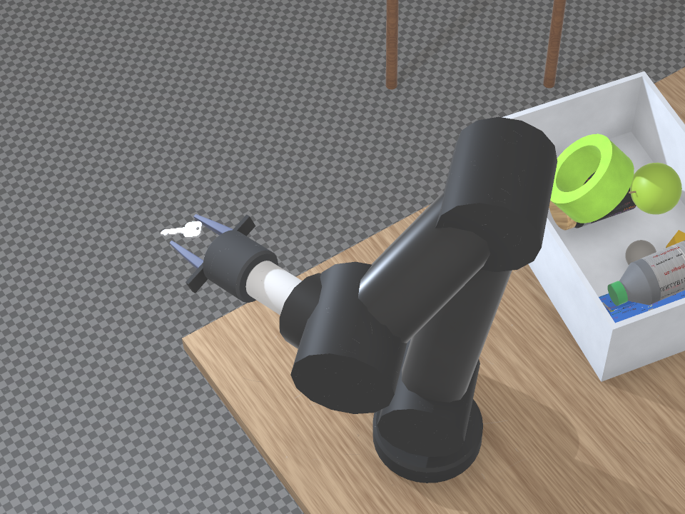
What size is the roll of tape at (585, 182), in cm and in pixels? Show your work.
Real span ≈ 11.0 cm
Edge pixels: (561, 209), (618, 148)
Span in the image = √((618 - 561)² + (209 - 148)²) = 83 px
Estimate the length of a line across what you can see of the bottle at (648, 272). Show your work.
Real span ≈ 5.9 cm
Edge pixels: (642, 257), (660, 299)
Span in the image = √((660 - 642)² + (299 - 257)²) = 46 px
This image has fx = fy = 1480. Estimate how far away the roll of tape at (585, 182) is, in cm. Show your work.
Distance from the camera = focal length × real span / span in the image = 1480 × 11.0 / 83 = 196.1 cm
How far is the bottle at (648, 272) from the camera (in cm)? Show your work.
Distance from the camera = focal length × real span / span in the image = 1480 × 5.9 / 46 = 189.8 cm
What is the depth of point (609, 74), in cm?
359.5
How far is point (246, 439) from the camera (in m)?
2.99
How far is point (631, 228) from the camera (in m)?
2.10
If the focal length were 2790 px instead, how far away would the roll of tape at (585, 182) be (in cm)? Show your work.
Distance from the camera = focal length × real span / span in the image = 2790 × 11.0 / 83 = 369.8 cm
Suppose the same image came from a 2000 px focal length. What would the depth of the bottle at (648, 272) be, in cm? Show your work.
Distance from the camera = focal length × real span / span in the image = 2000 × 5.9 / 46 = 256.5 cm
